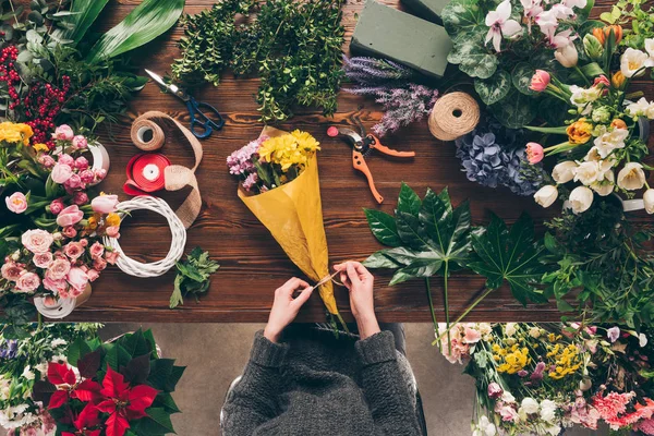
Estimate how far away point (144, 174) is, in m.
1.418
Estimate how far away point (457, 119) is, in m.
1.275
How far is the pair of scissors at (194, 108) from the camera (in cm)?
143.0
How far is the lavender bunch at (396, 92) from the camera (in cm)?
136.6
